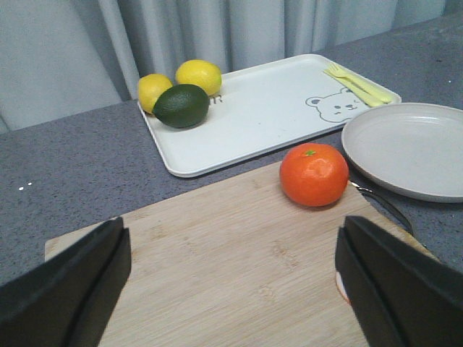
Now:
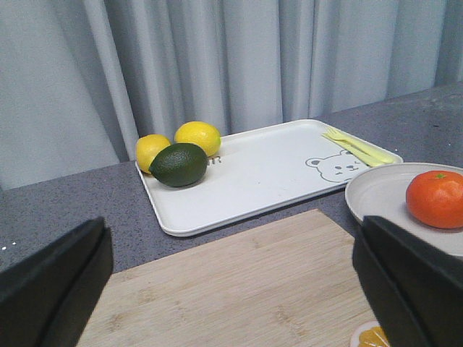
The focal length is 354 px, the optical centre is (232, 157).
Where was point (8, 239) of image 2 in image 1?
[23, 180]
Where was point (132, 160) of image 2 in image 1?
[134, 99]
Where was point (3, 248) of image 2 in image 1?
[21, 188]
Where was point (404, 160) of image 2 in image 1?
[402, 100]
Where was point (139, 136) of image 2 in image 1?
[139, 75]
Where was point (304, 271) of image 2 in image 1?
[299, 210]
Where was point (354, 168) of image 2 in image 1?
[353, 107]
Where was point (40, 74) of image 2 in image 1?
[34, 12]
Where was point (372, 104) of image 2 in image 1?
[377, 35]
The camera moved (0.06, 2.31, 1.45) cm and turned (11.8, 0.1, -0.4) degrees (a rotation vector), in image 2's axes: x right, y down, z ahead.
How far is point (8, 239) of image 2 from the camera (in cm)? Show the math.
Match in image 1: (23, 180)
Lens distortion: small
Corrected for the turn = (23, 180) rotated by (-11.8, -0.1, 0.4) degrees = (14, 254)
Shift in y = 254 - 239 = 15 px
Pixels from centre = 254 - 157 = 97 px
Depth = (focal length * move down - pixels from centre * move ahead) / shift = (354 * 2.31 - 97 * 1.45) / 15 = (817.74 - 140.65) / 15 = 677.09 / 15 = 45.1 cm
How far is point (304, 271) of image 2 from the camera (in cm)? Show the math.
Match in image 1: (299, 210)
Lens distortion: small
Corrected for the turn = (299, 210) rotated by (-11.8, -0.1, 0.4) degrees = (301, 289)
Shift in y = 289 - 271 = 18 px
Pixels from centre = 289 - 157 = 132 px
Depth = (focal length * move down - pixels from centre * move ahead) / shift = (354 * 2.31 - 132 * 1.45) / 18 = (817.74 - 191.4) / 18 = 626.34 / 18 = 34.8 cm
